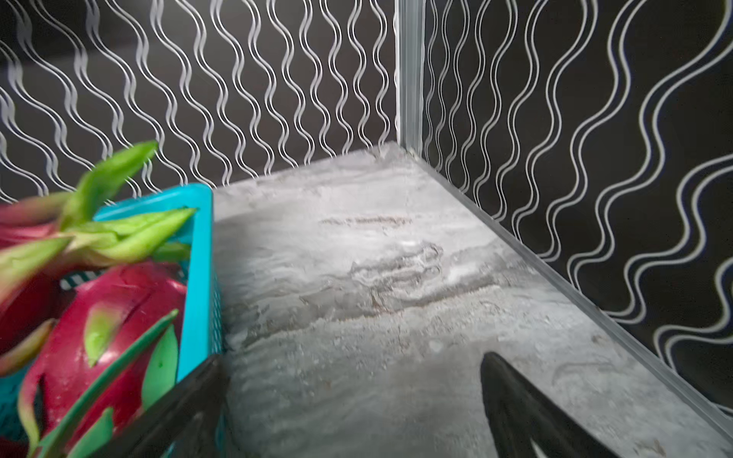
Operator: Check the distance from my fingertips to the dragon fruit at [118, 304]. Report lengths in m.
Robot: Approximately 0.183 metres.
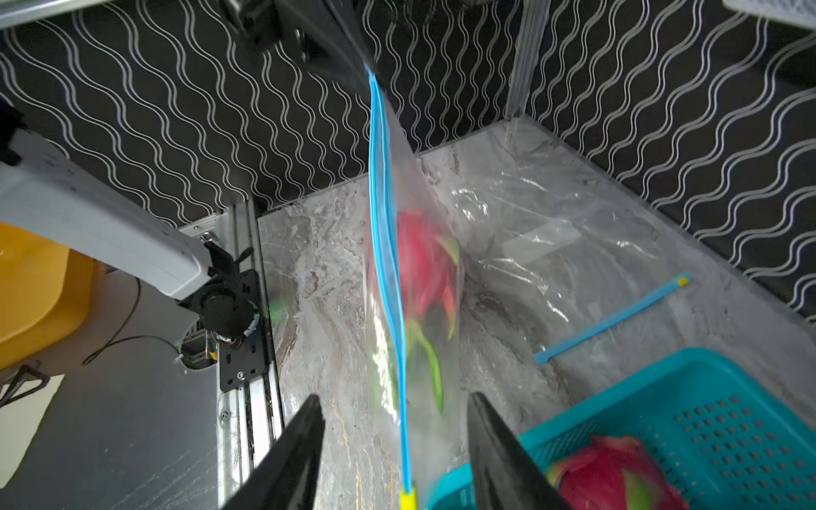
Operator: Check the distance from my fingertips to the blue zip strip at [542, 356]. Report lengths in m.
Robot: Approximately 0.388 metres.
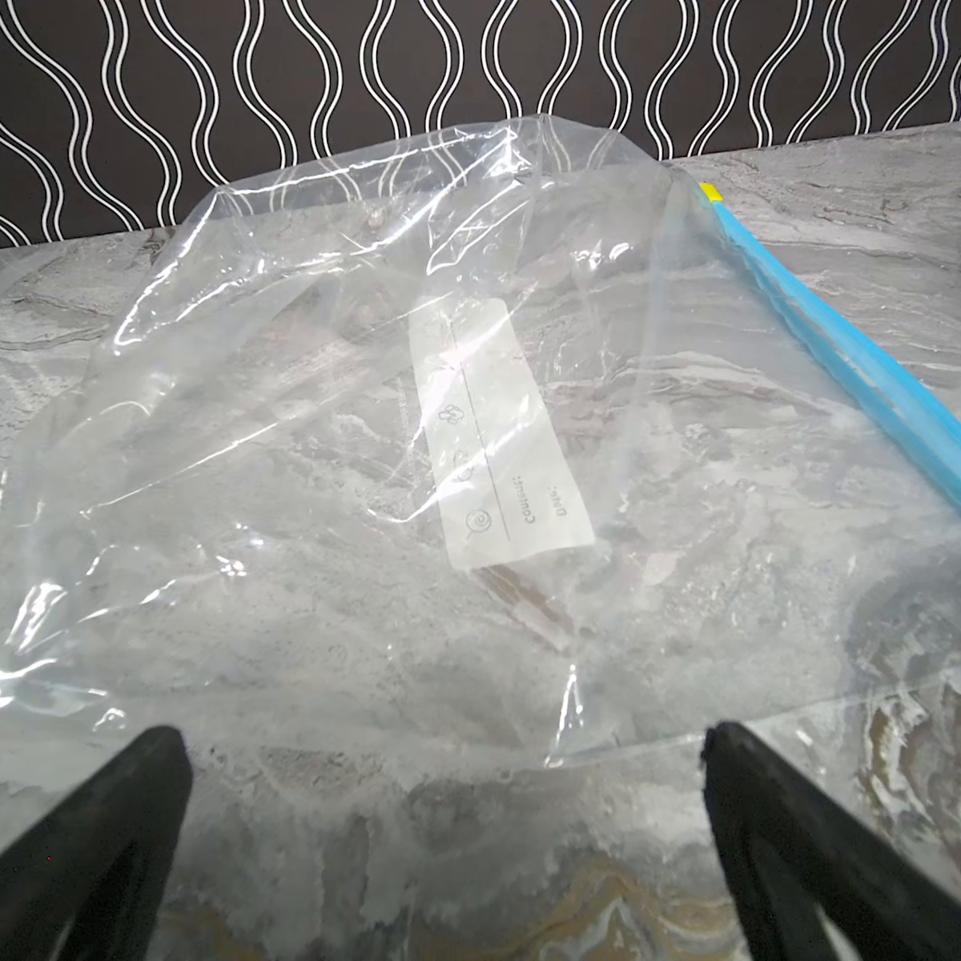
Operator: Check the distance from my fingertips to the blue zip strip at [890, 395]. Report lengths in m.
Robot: Approximately 0.225 metres.
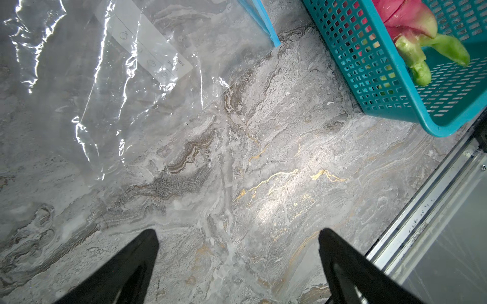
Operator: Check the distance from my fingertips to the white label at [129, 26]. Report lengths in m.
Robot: Approximately 0.297 metres.
